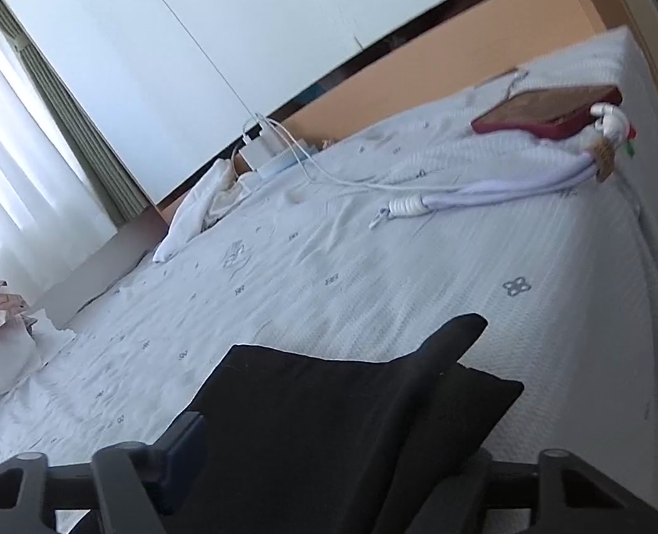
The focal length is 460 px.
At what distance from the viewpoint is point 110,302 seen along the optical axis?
120.8 centimetres

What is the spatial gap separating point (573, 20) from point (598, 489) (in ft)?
2.204

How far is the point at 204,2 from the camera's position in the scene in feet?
2.980

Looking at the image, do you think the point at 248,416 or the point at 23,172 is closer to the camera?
the point at 248,416

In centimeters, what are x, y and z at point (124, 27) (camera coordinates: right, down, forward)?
(-55.0, -69.0, 110.1)

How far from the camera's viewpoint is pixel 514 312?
17.4cm

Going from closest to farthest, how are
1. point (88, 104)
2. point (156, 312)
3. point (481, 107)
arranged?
point (481, 107) → point (156, 312) → point (88, 104)

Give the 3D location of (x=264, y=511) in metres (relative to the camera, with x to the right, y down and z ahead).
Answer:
(-0.021, 0.084, 0.145)

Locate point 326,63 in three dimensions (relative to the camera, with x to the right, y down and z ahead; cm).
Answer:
(0.1, -39.9, 85.6)

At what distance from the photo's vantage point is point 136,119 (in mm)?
1367

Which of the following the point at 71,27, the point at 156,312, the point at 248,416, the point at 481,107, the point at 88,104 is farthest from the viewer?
the point at 88,104

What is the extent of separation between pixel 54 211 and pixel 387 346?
1781mm

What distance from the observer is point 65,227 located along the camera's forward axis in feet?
5.305

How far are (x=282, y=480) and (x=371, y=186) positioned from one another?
32.4cm

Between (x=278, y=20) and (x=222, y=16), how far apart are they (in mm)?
158

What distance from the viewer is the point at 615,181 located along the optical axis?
0.239 meters

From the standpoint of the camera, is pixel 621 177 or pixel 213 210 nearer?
pixel 621 177

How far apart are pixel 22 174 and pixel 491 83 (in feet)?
5.580

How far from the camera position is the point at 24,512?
0.055 metres

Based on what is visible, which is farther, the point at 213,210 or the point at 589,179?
the point at 213,210

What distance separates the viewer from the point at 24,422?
0.625 meters

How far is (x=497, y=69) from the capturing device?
25.76 inches
